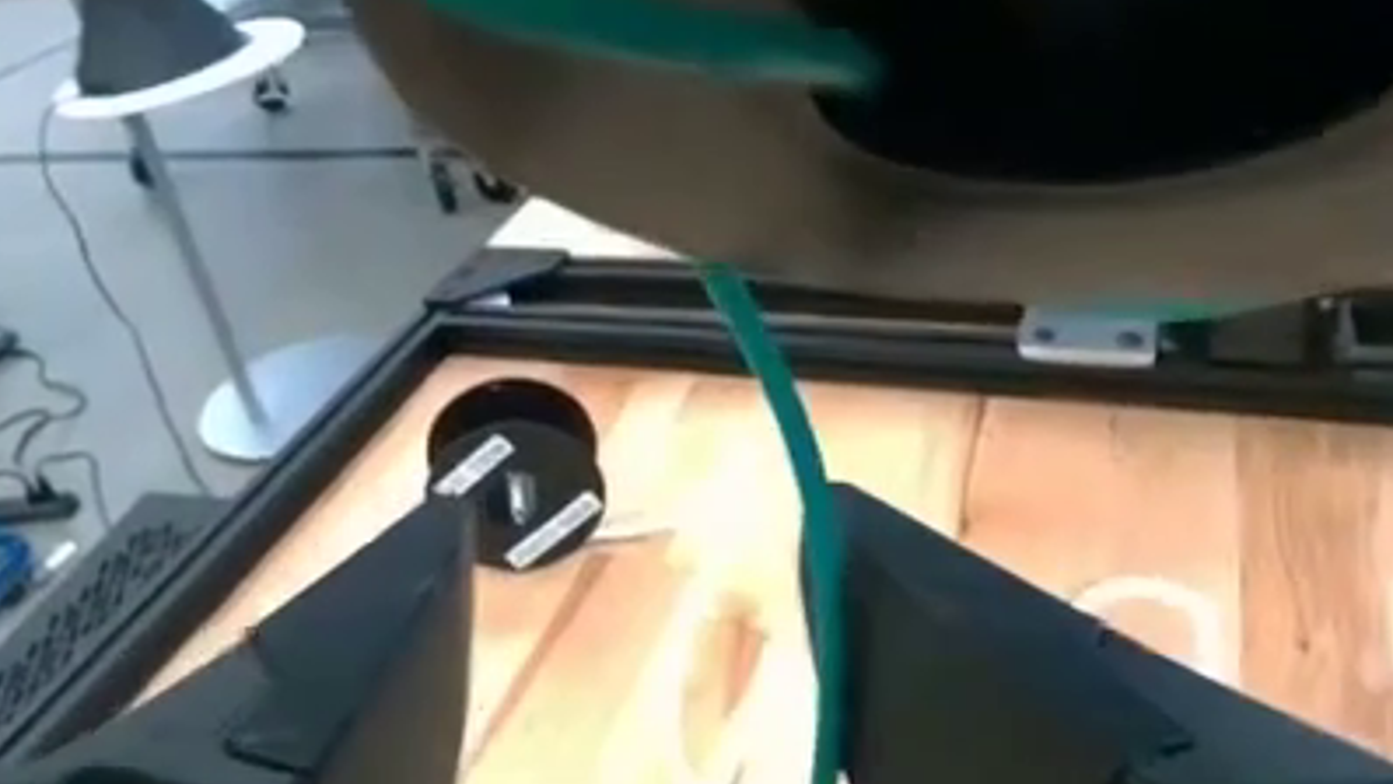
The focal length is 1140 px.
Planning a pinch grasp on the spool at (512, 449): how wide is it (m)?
0.062 m
